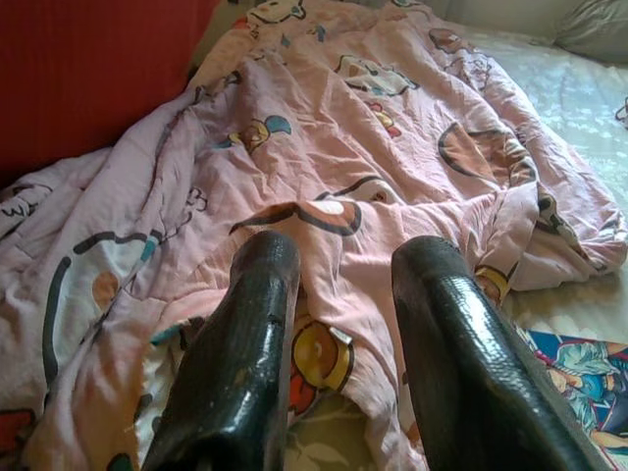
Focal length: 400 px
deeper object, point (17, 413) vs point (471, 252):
point (471, 252)
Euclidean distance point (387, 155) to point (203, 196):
299 millimetres
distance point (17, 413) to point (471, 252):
458 millimetres
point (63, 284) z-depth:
359 millimetres
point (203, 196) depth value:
526 millimetres
